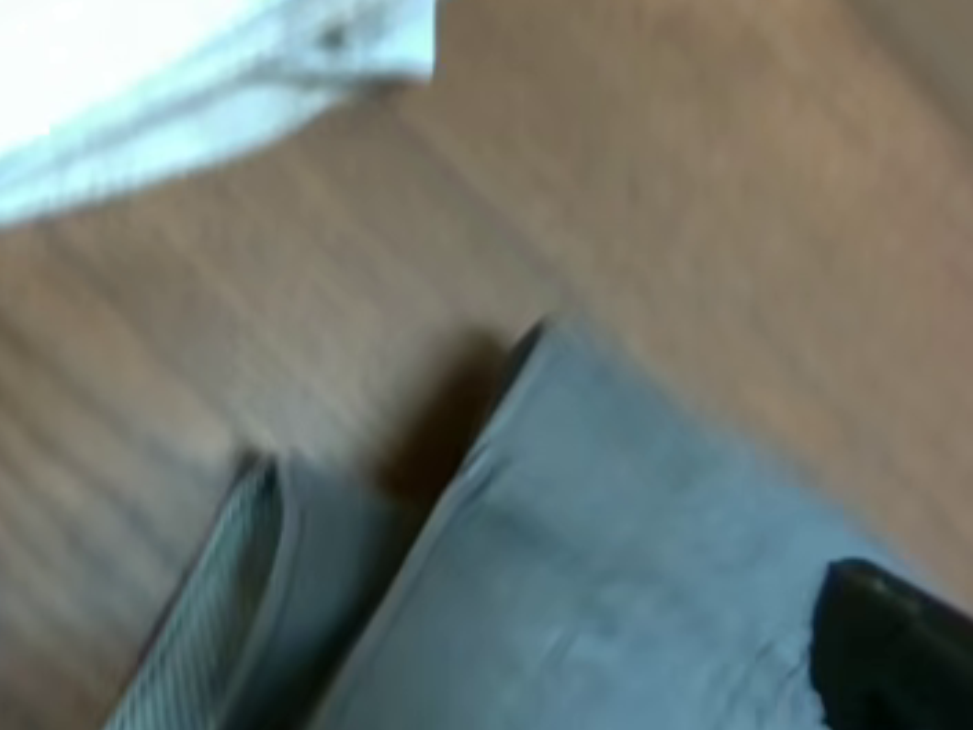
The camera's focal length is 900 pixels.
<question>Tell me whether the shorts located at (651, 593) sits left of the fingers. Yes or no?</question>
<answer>no</answer>
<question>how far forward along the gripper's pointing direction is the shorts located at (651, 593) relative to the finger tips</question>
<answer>0.089m</answer>
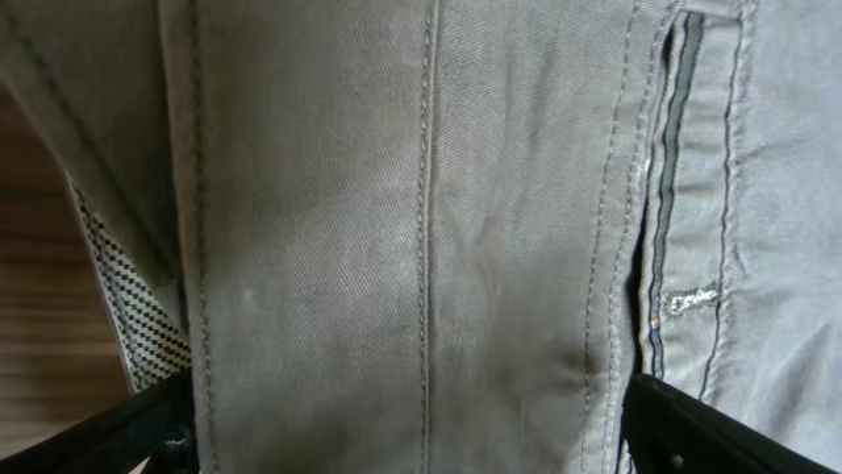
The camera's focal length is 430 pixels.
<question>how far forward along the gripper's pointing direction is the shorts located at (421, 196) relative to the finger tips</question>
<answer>0.016m</answer>
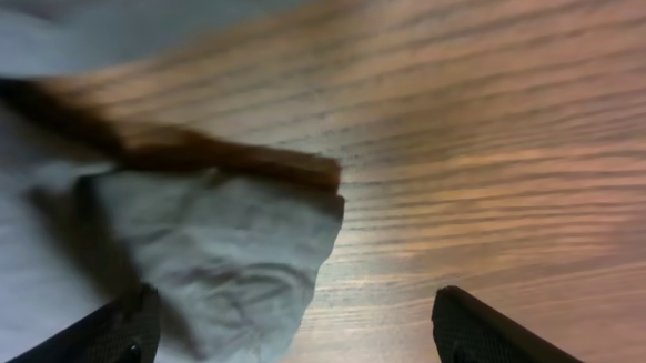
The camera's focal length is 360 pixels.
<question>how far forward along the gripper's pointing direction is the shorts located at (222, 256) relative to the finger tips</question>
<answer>0.061m</answer>
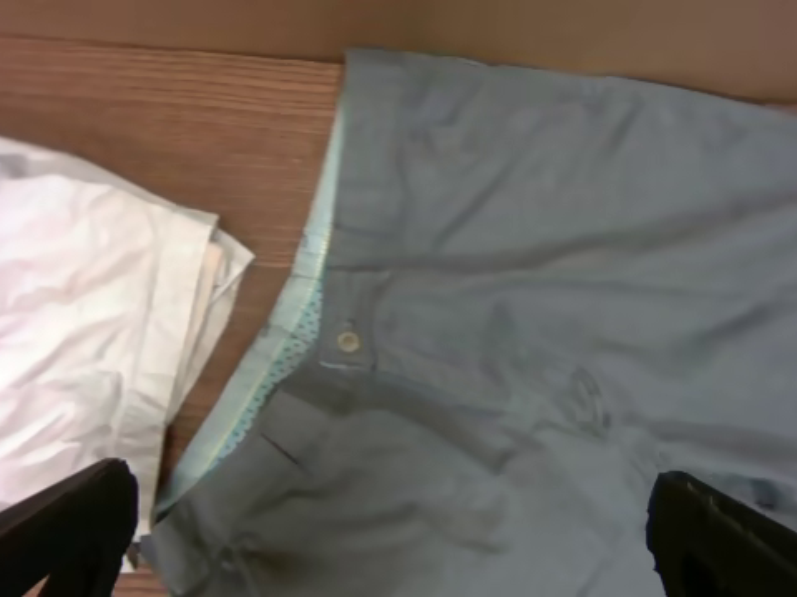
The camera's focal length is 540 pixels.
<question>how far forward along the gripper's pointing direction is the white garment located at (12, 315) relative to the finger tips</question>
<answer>0.231m</answer>
